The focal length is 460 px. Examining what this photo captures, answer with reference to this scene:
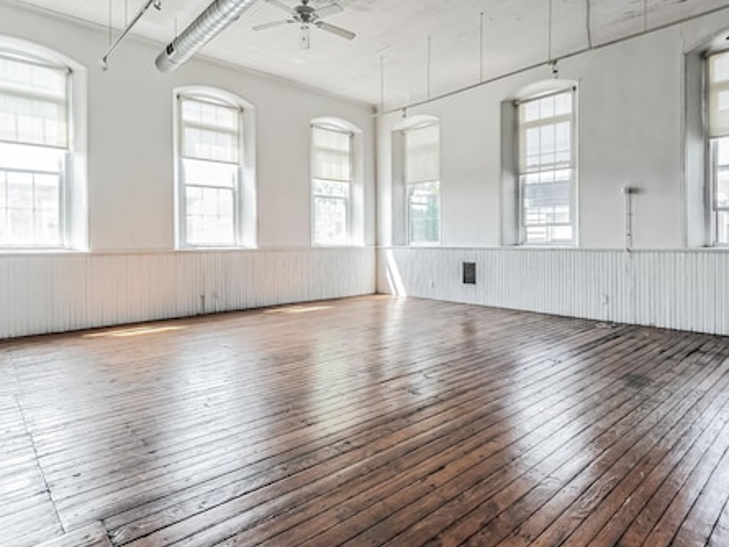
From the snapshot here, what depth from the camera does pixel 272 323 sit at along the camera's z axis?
254 inches

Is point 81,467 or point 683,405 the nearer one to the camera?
point 81,467

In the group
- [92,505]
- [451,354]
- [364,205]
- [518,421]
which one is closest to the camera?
[92,505]

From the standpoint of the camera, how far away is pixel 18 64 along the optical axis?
19.0ft

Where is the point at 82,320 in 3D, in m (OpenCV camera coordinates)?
(-3.55, 0.57, 6.27)

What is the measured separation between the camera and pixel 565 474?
218cm

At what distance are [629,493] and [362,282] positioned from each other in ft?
24.8

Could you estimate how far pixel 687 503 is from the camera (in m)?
1.90

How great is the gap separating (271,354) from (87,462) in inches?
87.1

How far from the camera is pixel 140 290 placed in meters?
6.69

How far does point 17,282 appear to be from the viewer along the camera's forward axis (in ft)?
19.0

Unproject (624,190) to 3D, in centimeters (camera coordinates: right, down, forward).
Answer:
(346, -110, 576)

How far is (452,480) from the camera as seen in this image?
2185 millimetres

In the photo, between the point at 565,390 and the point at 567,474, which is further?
the point at 565,390

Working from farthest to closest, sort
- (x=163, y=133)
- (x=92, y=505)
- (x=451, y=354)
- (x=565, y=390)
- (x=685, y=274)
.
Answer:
(x=163, y=133) → (x=685, y=274) → (x=451, y=354) → (x=565, y=390) → (x=92, y=505)

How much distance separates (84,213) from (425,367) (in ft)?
16.0

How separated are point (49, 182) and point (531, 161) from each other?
22.3 ft

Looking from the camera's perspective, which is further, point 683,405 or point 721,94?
point 721,94

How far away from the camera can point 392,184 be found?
30.0ft

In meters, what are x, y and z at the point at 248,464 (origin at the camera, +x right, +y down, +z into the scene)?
(-0.57, 0.96, 2.45)

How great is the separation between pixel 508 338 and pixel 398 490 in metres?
3.39

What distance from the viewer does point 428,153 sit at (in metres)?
8.74

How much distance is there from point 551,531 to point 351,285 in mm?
7492
